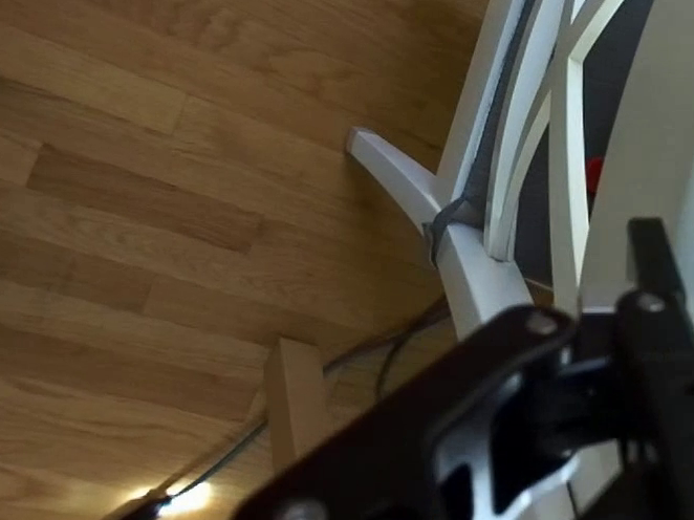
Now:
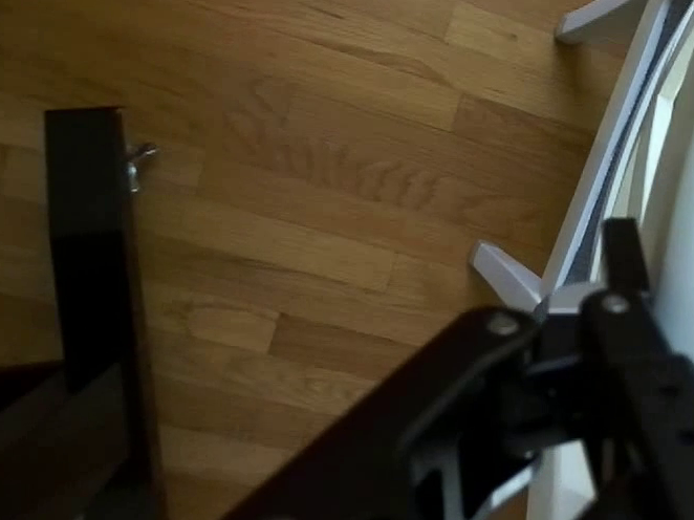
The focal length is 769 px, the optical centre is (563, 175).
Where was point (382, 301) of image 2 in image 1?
[167, 144]
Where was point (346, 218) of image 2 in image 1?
[131, 49]
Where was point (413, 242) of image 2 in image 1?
[209, 86]
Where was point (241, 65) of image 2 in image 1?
out of view
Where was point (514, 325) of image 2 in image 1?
on the gripper
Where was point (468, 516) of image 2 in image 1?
on the gripper
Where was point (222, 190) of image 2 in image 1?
out of view
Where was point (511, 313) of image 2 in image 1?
on the gripper
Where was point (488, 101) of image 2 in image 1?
out of view
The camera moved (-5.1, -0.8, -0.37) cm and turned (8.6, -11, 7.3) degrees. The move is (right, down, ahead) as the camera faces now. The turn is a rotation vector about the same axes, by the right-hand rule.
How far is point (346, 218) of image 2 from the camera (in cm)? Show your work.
In image 1: (131, 49)
Lens distortion: small
Corrected for the turn = (131, 49) rotated by (-8.6, 11, -7.3) degrees = (307, 213)
Parallax in x = 307 - 346 = -39 px
Pixels from centre = 307 - 563 = -256 px
Depth = (focal length × move right - pixels from centre × move ahead) / parallax = (769 × (-5.1) - (-256) × (-0.37)) / (-39) = (-3921.9 - 94.72) / (-39) = -4016.62 / (-39) = 103.0 cm
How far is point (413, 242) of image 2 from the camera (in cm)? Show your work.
In image 1: (209, 86)
Lens distortion: small
Corrected for the turn = (209, 86) rotated by (-8.6, 11, -7.3) degrees = (375, 237)
Parallax in x = 375 - 413 = -38 px
Pixels from centre = 375 - 563 = -188 px
Depth = (focal length × move right - pixels from centre × move ahead) / parallax = (769 × (-5.1) - (-188) × (-0.37)) / (-38) = (-3921.9 - 69.56) / (-38) = -3991.46 / (-38) = 105.0 cm
